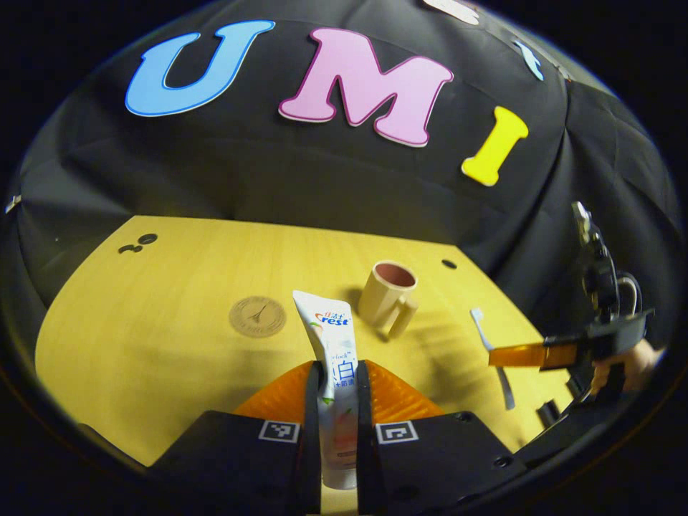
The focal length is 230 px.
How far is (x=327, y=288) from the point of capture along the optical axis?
0.430 meters

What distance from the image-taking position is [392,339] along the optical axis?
13.74 inches

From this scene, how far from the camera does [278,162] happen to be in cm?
45.3

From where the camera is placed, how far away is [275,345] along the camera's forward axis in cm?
29.4

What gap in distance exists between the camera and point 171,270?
360 millimetres

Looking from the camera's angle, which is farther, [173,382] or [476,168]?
[476,168]

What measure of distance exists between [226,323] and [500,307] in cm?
59.3

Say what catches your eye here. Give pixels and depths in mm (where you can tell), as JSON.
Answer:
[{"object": "toothbrush", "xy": [507, 391]}, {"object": "wooden desktop", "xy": [170, 344], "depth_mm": 235}, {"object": "beige cup", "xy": [388, 295], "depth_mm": 323}, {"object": "round brown coaster", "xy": [257, 316], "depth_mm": 332}, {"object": "white toothpaste tube", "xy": [331, 337], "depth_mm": 129}]

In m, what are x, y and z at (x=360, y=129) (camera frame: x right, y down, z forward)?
(0.036, -0.315, 0.423)

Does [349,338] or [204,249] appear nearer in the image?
[349,338]

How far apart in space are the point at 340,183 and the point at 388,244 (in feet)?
0.782

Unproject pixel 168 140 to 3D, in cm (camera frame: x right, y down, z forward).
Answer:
(-39.1, -30.3, 33.2)

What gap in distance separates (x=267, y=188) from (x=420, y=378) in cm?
53.4

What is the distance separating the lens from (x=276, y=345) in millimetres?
294

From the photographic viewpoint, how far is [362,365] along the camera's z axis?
4.88 inches

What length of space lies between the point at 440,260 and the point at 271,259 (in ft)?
1.518

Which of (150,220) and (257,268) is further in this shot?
(150,220)

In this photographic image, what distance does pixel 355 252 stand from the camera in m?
0.567
